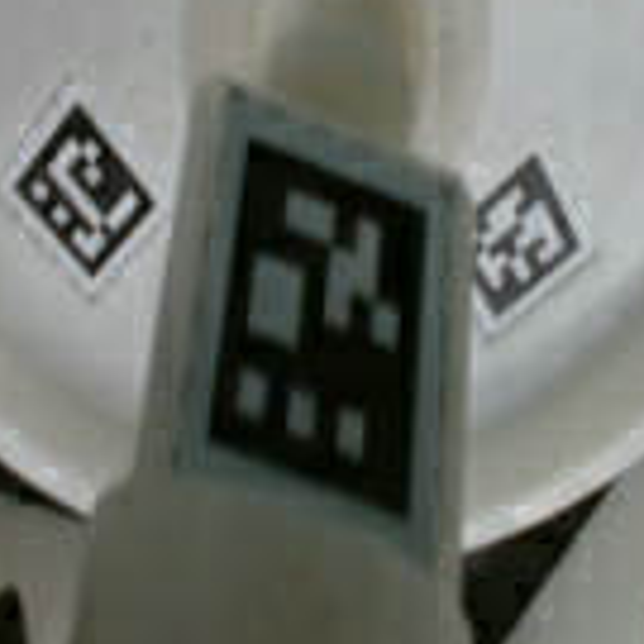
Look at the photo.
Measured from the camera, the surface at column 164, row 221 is one hundred fifty-five millimetres away.
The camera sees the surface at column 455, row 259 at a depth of eighty-nine millimetres.
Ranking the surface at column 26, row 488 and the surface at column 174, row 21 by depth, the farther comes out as the surface at column 26, row 488.
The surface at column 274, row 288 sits eighty-four millimetres from the camera.
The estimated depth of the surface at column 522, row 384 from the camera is one hundred eighty-one millimetres.
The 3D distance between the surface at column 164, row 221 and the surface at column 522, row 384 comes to eighty-seven millimetres.
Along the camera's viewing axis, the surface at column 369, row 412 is eighty-three millimetres out.
